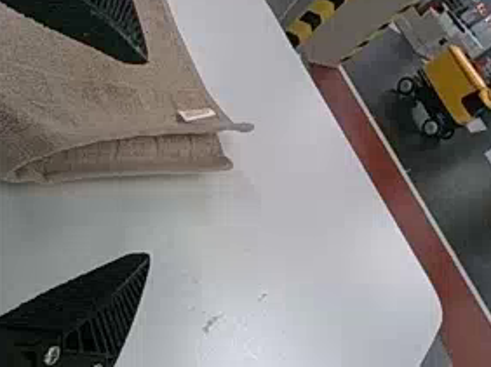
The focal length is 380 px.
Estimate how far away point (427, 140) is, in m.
4.07
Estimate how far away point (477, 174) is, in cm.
490.7
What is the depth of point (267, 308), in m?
0.28
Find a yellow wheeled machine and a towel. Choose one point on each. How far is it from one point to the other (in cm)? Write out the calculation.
Yellow wheeled machine: at (448, 87), depth ≈ 379.8 cm
Towel: at (84, 120), depth ≈ 24.0 cm
Gap across the image ≈ 178.0 cm
Depth gap = 379.8 − 24.0 = 355.8 cm
Straight-line distance = √(gap across the image² + depth gap²) = √(178.0² + 355.8²) = 397.8 cm
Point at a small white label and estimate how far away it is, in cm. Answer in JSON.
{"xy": [190, 115], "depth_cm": 31.7}
